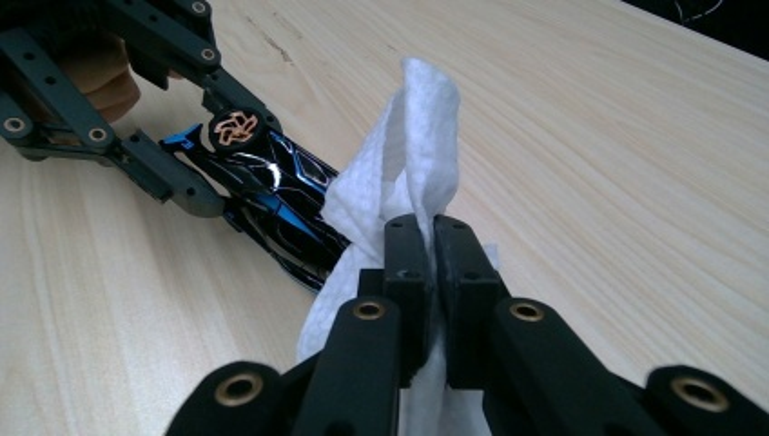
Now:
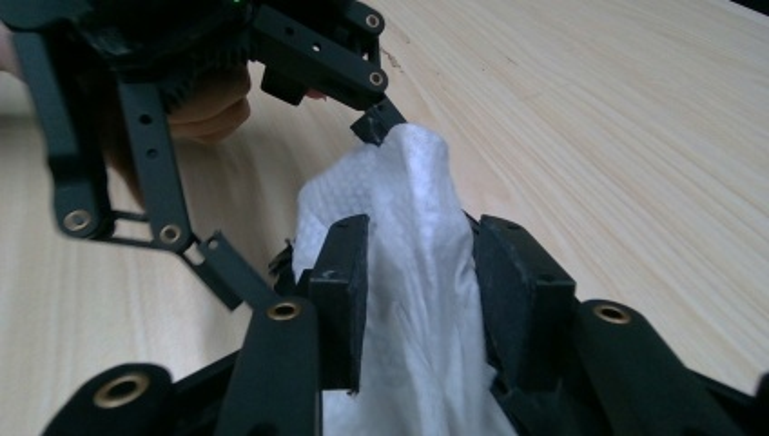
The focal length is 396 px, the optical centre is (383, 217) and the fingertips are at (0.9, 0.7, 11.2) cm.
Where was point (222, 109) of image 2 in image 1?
[105, 82]
